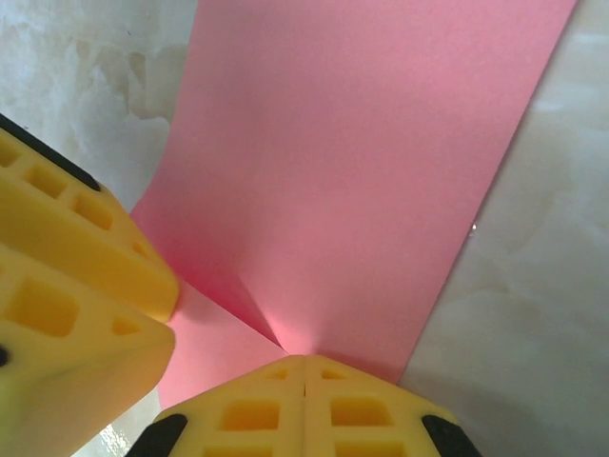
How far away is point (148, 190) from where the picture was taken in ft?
0.412

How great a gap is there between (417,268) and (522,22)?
0.170 feet

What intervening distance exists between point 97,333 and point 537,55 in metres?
0.094

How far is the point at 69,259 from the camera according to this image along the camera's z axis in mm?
78

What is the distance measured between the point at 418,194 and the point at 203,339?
76 millimetres

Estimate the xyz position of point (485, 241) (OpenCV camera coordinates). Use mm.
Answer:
(36, 2, 74)

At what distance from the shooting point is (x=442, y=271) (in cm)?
7.8

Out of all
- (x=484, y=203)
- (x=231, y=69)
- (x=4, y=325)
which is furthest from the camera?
(x=231, y=69)

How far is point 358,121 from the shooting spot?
0.088 meters

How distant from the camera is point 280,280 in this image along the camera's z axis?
0.099m

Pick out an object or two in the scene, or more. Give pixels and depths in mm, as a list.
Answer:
- paper (362,143): 87 mm

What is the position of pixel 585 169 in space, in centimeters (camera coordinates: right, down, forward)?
(5.0, -1.1, 6.6)

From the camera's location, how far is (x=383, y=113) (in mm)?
84

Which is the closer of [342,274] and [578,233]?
[578,233]

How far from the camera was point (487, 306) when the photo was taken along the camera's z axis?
0.243ft

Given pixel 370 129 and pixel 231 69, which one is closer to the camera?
pixel 370 129

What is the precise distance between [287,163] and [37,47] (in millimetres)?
145

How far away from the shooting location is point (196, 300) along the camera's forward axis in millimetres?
114
